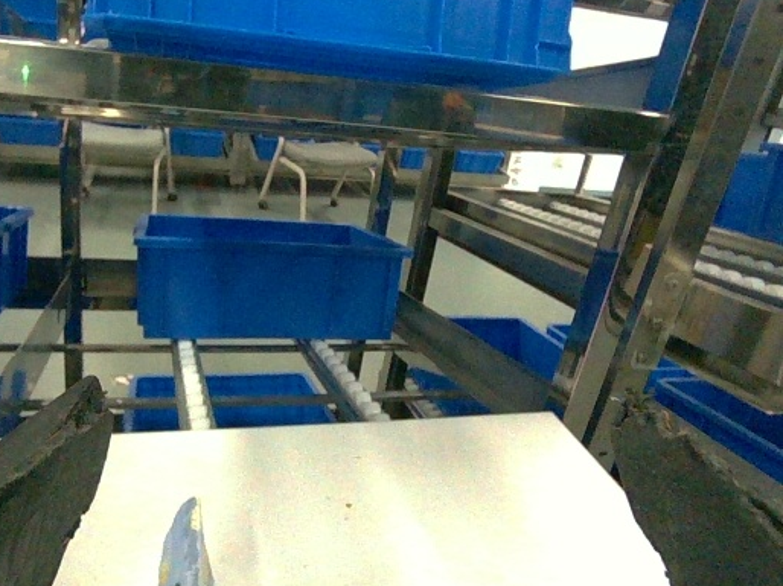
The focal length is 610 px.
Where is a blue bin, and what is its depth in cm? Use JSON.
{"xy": [215, 277], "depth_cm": 102.1}
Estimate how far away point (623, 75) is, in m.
0.697
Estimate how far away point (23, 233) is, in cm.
117.8
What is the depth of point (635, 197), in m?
0.638
